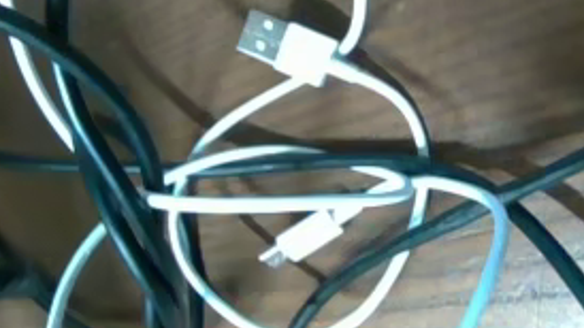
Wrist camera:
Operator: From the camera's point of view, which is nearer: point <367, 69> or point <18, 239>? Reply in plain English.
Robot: Measured from the camera, the closer of point <367, 69> and point <18, 239> is point <367, 69>.
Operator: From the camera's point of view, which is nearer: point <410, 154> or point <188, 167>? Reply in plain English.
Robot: Measured from the camera, the closer of point <410, 154> and point <188, 167> is point <410, 154>.
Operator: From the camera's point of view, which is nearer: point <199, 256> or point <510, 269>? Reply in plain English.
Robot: Measured from the camera, the closer of point <199, 256> and point <510, 269> is point <510, 269>.
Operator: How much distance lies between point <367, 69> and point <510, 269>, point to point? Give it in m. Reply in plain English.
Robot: Measured in 3D, the distance from point <367, 69> to point <510, 269> is 0.066 m.
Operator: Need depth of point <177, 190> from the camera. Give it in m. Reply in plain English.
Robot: The distance from the camera to point <177, 190> is 0.216 m.
